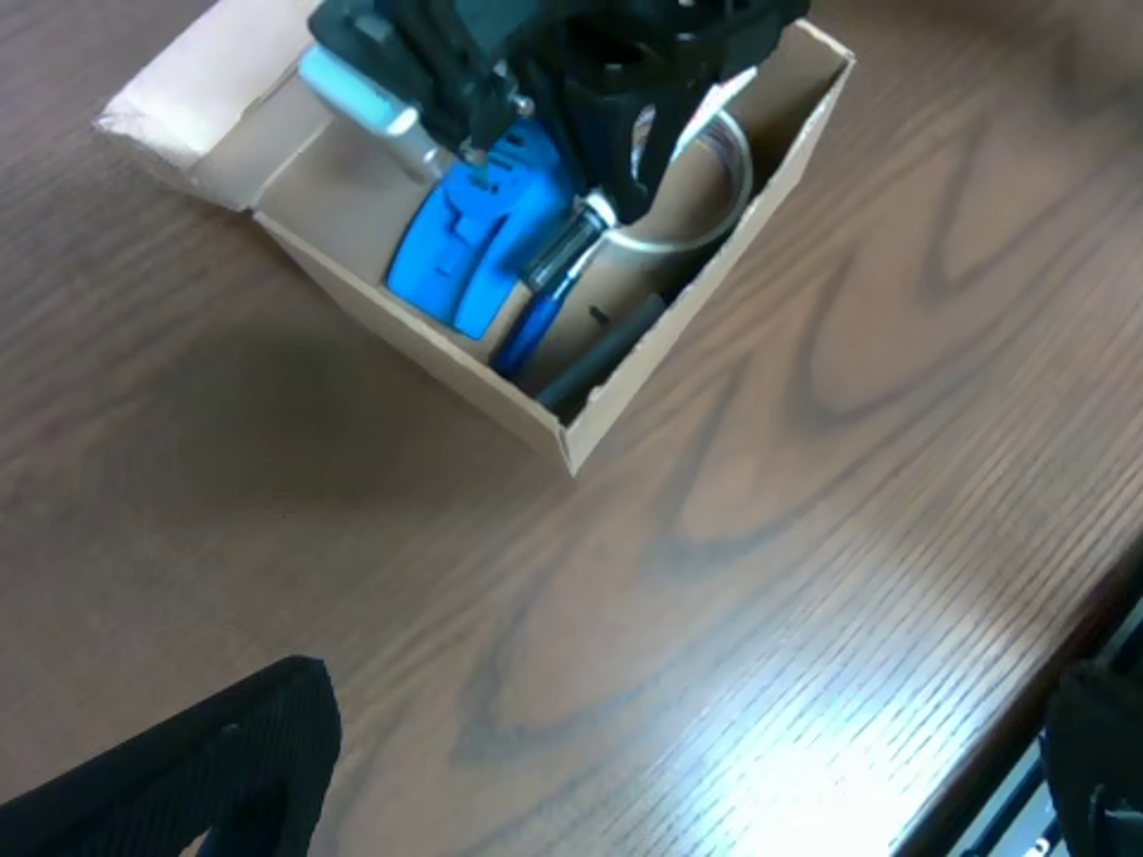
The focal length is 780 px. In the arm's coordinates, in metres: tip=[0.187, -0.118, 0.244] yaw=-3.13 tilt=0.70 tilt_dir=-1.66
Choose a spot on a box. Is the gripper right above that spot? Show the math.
Box: pixel (215, 117)
Spot straight below the gripper: (630, 645)
Gap right in the image: about -0.204 m
Gap up in the image: about 0.241 m
Image right, in the arm's axes = (cos(yaw), sin(yaw)) = (cos(-3.13), sin(-3.13)) = (-1.000, -0.012)
Image up, in the arm's axes = (-sin(yaw), cos(yaw)) = (0.012, -1.000)
Move = gap right * image right + gap up * image up = -0.204 * (-1.000, -0.012) + 0.241 * (0.012, -1.000) = (0.207, -0.239) m
Goal = tip + move = (0.187, -0.118) + (0.207, -0.239) = (0.394, -0.357) m
Length of the move = sqrt(0.207^2 + (-0.239)^2) = 0.316 m
Lined up (within 0.02 m)? 0.316 >= 0.02, so no
